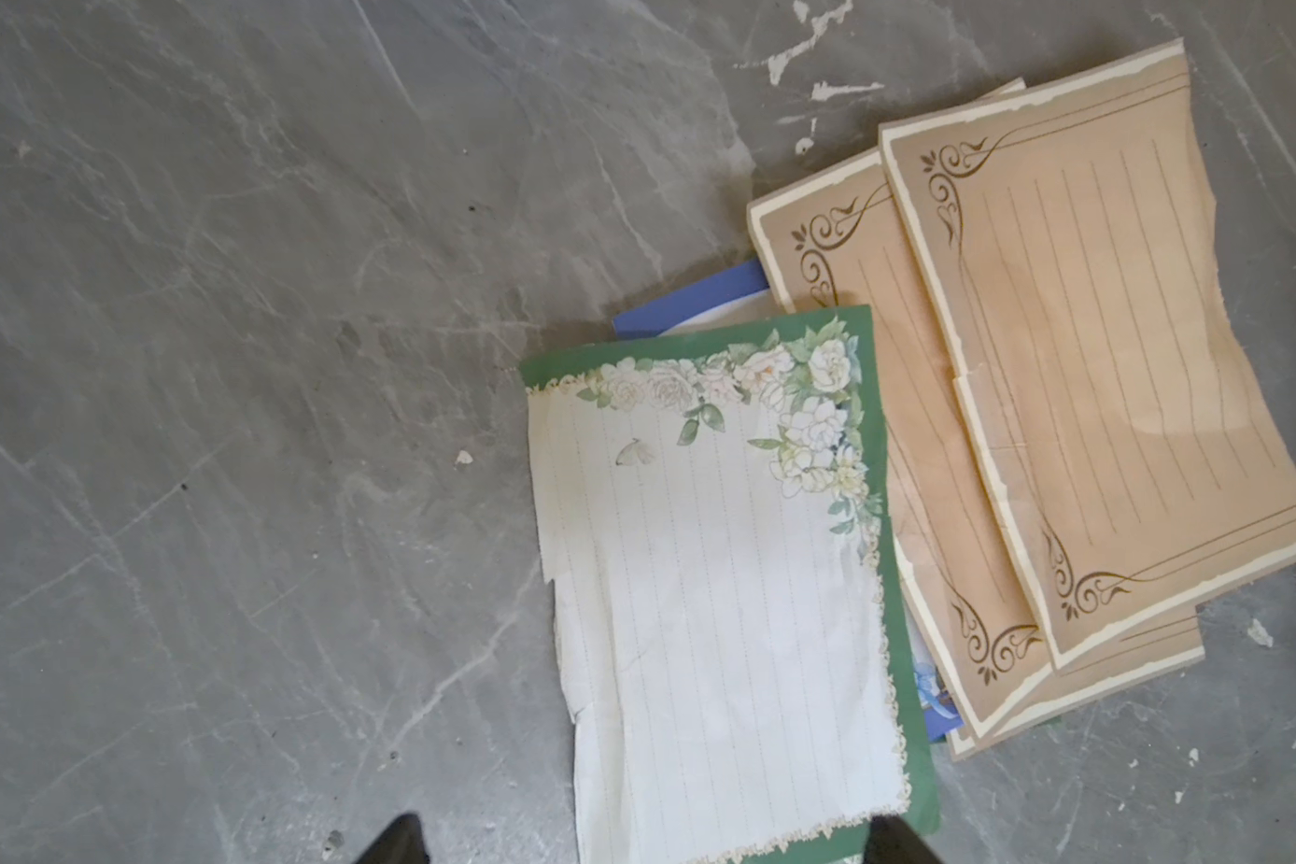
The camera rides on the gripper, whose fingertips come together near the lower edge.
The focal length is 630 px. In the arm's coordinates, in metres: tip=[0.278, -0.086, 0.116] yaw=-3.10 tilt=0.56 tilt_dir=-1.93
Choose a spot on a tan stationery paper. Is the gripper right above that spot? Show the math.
Tan stationery paper: at (1147, 493)
Spot straight below the gripper: (559, 682)
Offset right in the image ≈ 0.217 m
Offset up in the image ≈ 0.056 m
Image right, in the arm's axes = (cos(yaw), sin(yaw)) = (cos(-3.10), sin(-3.10)) = (-0.999, -0.042)
Image up, in the arm's axes = (-sin(yaw), cos(yaw)) = (0.042, -0.999)
Move = offset right * image right + offset up * image up = 0.217 * (-0.999, -0.042) + 0.056 * (0.042, -0.999) = (-0.214, -0.065) m
Target = tip + move = (0.278, -0.086) + (-0.214, -0.065) = (0.064, -0.151) m
Distance to move = sqrt((-0.214)^2 + (-0.065)^2) = 0.224 m
Lined up (within 0.02 m)? 0.224 >= 0.02, so no
